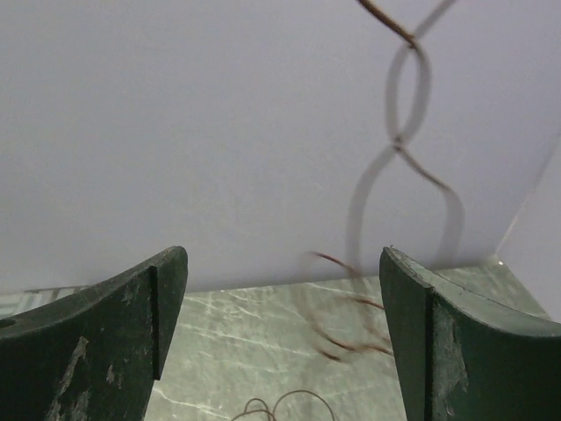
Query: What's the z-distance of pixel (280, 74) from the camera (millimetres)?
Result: Around 447mm.
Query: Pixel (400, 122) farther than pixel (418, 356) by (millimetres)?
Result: Estimated 409mm.
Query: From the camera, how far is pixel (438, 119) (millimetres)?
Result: The depth is 515mm.
